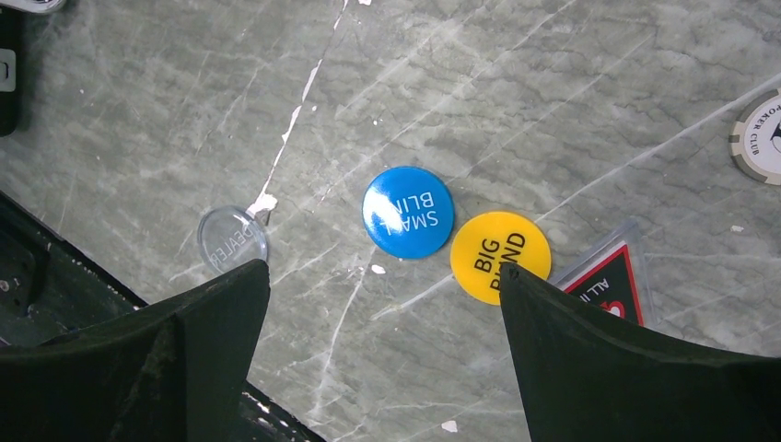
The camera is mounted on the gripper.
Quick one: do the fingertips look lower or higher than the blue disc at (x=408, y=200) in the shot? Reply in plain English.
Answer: In the shot, the fingertips appear lower than the blue disc at (x=408, y=200).
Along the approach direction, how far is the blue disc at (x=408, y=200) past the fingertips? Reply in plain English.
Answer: Around 6 centimeters forward.
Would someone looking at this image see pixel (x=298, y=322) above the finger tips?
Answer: No.
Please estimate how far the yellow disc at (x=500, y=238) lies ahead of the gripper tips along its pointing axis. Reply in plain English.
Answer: Looks like 4 centimeters.
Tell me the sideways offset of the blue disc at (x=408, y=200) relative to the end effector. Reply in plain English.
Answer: It comes to 1 centimeter right.
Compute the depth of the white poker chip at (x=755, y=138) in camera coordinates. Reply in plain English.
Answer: Depth: 16 centimeters.
